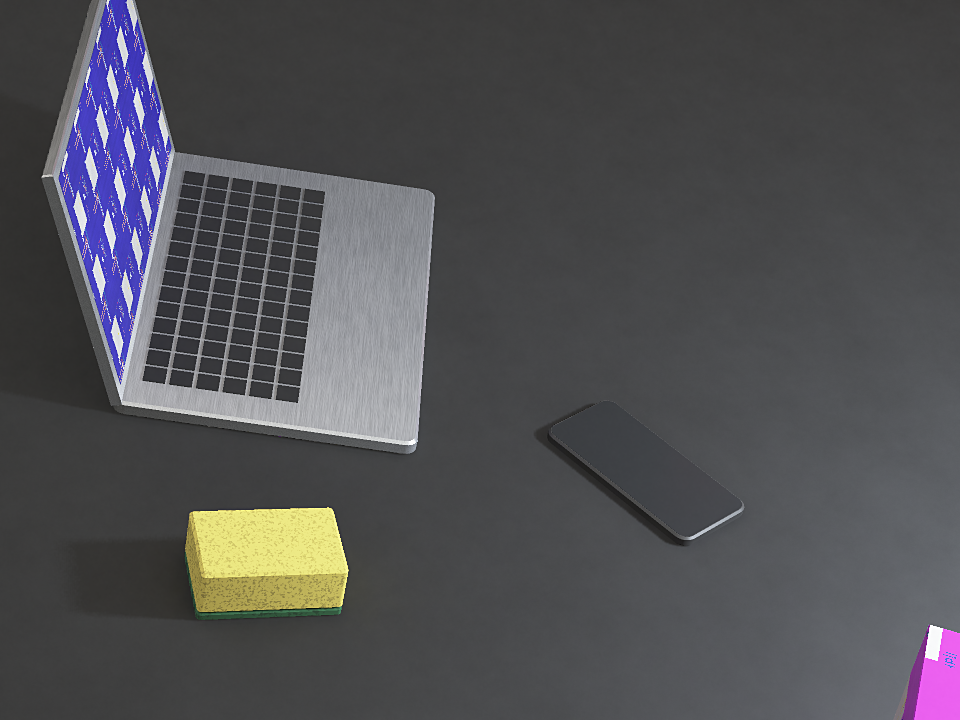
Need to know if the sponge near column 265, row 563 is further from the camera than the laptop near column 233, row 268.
no
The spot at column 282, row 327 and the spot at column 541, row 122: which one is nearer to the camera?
the spot at column 282, row 327
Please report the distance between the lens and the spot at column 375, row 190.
around 6.9 feet
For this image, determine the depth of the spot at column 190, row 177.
around 6.8 feet
